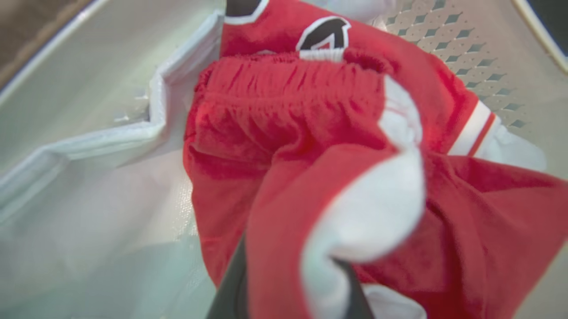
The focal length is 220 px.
Q: Where in the image can you see any basket wall? Answer in JSON.
A: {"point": [443, 35]}
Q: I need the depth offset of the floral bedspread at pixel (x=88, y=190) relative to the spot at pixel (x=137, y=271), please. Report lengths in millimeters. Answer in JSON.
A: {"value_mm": null}
Q: Please report the distance between the lens and the spot at pixel (x=506, y=65). Report lengths in millimeters. Answer in JSON.
A: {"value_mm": 135}
